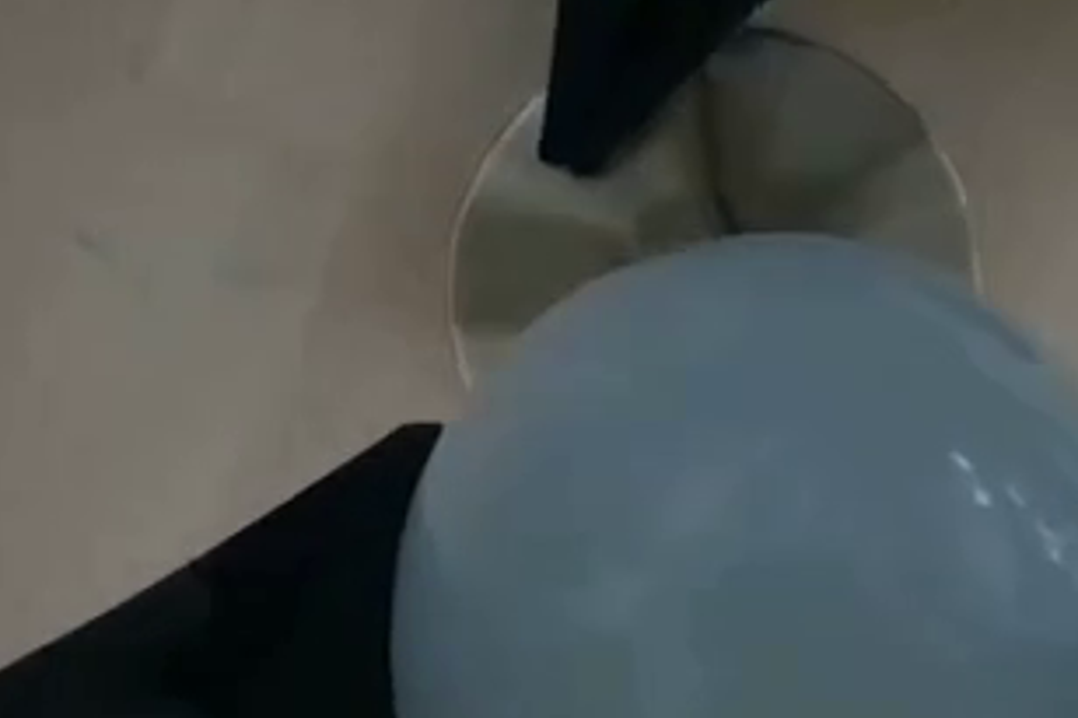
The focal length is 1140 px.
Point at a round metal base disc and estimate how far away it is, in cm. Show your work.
Position in the image: (789, 145)
Edge pixels: (455, 237), (933, 144)
Size in the image = sqrt((933 - 455)**2 + (237 - 144)**2) = 487 px
Actual size ~ 9.4 cm
Distance = focal length * actual size / size in the image = 1140 * 9.4 / 487 = 22.0 cm
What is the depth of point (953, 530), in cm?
7.9
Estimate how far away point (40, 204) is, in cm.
20.9
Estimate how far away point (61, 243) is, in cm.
21.1
